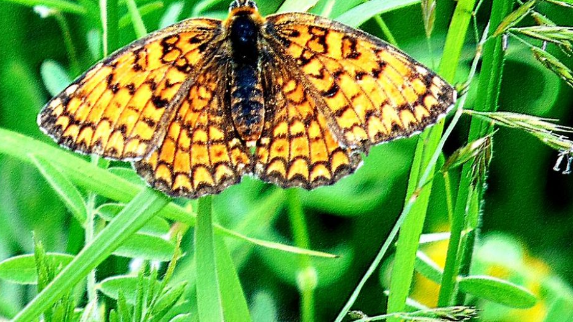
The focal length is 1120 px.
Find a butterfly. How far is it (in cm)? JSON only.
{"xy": [248, 100], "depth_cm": 11.3}
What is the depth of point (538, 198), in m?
0.14
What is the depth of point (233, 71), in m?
0.12
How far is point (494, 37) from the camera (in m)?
0.10
